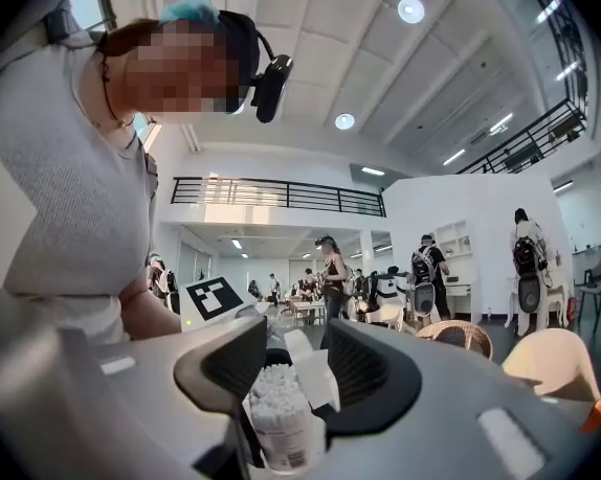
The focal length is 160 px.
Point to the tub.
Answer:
(281,427)

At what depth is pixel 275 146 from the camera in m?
4.495

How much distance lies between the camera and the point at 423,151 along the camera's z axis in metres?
5.227

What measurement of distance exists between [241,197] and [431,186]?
4.535m

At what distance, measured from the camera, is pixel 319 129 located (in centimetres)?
488.9

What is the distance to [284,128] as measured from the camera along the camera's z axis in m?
4.604

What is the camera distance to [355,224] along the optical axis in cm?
421.5

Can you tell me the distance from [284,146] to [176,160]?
10.288ft

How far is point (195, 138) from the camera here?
341.1cm

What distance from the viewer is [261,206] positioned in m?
3.681

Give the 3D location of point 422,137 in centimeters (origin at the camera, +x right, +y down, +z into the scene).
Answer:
(472.4, -398.2, 460.9)

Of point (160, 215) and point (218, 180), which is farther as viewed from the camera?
point (218, 180)

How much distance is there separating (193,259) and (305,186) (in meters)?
4.789

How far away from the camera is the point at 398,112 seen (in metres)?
4.018

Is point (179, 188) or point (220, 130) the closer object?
point (179, 188)

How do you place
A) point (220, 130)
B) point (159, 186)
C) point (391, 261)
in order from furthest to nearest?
point (391, 261) → point (220, 130) → point (159, 186)

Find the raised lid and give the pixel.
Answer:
[311, 381]

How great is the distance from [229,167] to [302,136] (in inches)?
100.74

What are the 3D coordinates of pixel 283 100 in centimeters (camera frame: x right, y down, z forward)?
(-52.2, -426.1, 392.0)
